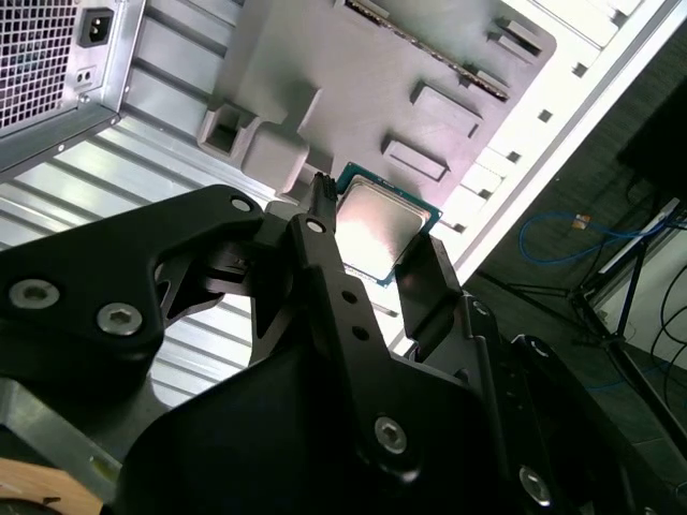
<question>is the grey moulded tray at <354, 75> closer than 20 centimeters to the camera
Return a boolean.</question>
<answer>false</answer>
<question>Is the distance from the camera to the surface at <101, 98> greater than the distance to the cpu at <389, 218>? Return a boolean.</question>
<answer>true</answer>
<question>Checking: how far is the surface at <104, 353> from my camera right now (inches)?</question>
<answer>~2.4 inches</answer>
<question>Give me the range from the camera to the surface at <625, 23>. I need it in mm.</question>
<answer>~311 millimeters</answer>
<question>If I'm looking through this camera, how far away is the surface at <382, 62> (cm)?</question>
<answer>~32.3 centimeters</answer>
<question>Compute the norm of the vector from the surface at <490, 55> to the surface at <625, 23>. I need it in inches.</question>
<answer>~3.9 inches</answer>
